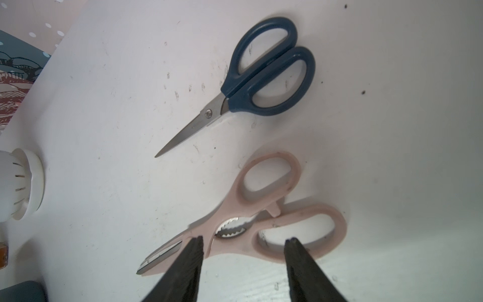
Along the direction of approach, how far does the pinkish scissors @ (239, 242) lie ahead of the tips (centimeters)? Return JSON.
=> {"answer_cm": 2.9}
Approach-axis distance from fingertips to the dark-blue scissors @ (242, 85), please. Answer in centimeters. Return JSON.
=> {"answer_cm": 8.1}
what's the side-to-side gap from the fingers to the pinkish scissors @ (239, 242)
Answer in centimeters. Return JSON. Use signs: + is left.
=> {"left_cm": 0.2}
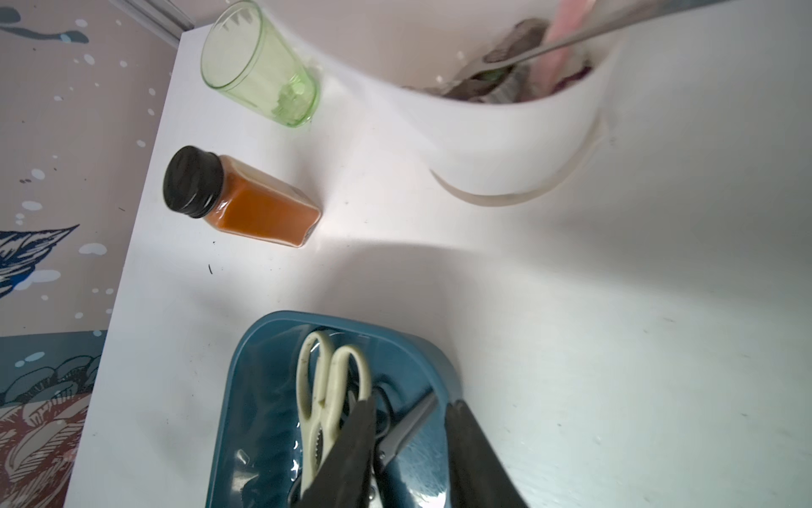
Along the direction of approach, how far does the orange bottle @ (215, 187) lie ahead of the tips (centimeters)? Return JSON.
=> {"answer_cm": 11.6}
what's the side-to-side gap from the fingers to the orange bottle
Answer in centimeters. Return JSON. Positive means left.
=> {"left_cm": 12.2}
